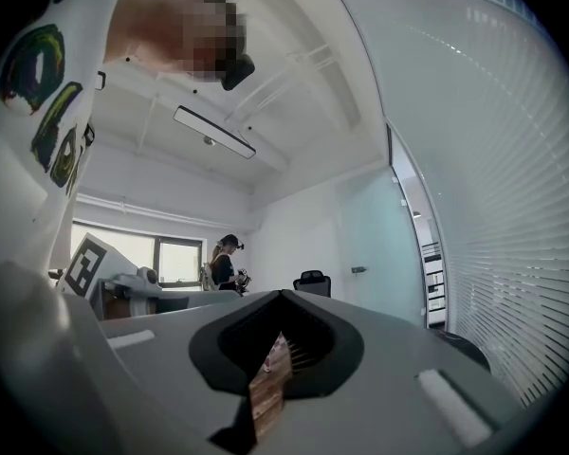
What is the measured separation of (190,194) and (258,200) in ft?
5.194

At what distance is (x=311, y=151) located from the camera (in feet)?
8.940

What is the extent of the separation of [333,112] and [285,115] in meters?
0.845

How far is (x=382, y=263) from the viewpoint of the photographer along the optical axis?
1.696 m

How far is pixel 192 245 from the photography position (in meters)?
2.730

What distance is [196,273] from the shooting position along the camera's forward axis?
2733 millimetres

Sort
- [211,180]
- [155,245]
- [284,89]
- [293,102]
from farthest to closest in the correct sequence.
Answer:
[211,180] > [155,245] > [293,102] > [284,89]

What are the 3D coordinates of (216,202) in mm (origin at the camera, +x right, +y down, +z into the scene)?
(-1500, -547, 2954)

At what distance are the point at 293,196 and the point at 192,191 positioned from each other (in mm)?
2083

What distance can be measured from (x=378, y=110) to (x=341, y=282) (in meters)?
2.223

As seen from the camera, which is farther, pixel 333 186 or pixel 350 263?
pixel 333 186

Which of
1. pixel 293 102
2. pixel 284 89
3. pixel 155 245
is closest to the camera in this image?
pixel 284 89

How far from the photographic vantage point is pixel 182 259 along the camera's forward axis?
2565mm

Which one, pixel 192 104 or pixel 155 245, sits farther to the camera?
pixel 155 245

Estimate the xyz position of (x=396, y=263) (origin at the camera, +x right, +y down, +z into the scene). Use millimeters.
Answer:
(1479, 498, 1579)

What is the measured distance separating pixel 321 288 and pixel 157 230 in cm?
298.5

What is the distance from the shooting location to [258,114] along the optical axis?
6.558 ft

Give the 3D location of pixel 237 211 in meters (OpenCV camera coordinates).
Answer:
(-1.128, -0.371, 3.319)

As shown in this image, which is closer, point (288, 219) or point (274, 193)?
point (288, 219)

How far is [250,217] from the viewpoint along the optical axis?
11.600ft

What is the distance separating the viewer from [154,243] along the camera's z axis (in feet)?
7.035

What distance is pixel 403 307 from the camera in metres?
1.420

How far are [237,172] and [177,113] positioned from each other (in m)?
2.025
